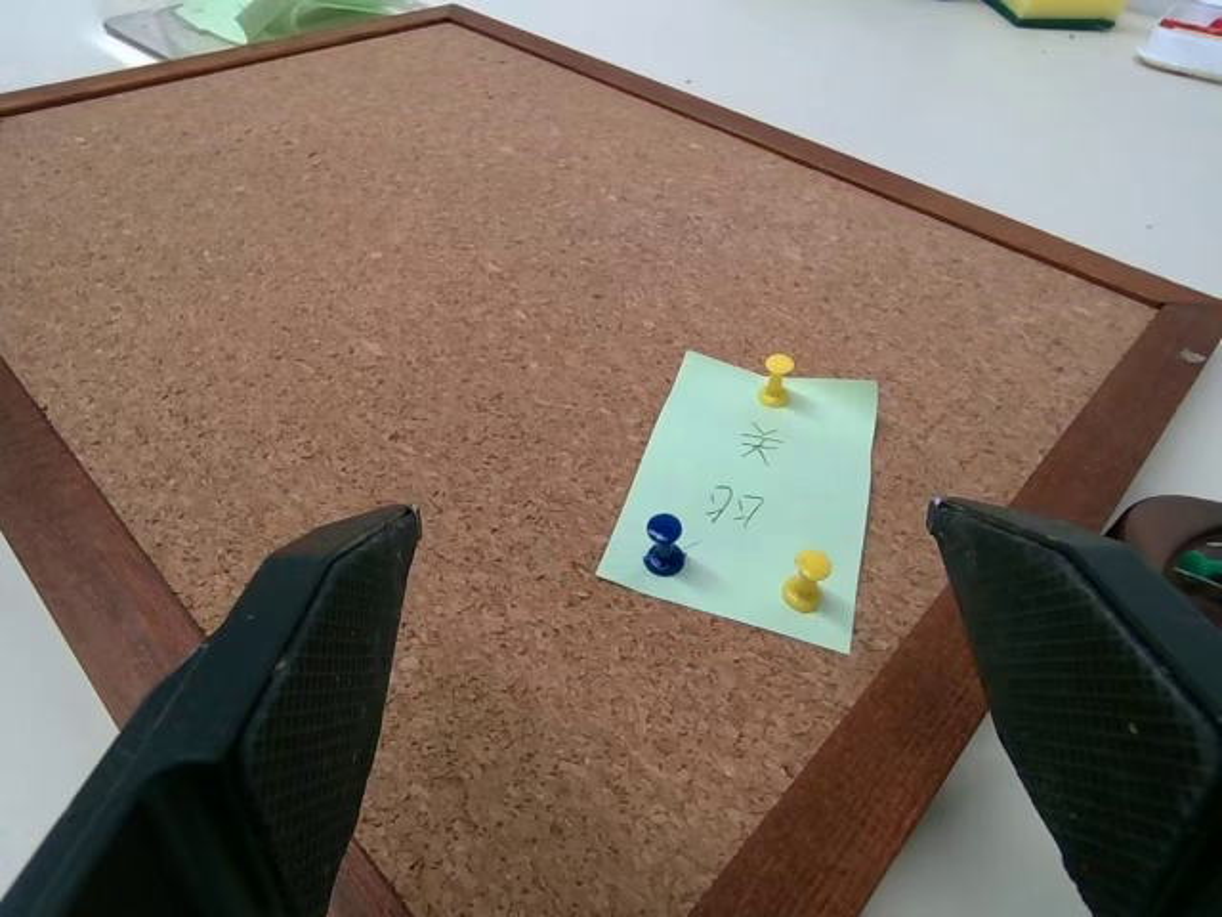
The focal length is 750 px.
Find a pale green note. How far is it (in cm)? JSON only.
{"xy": [749, 491], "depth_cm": 16.8}
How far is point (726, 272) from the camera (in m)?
0.234
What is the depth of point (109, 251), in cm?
22.3
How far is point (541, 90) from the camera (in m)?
0.333
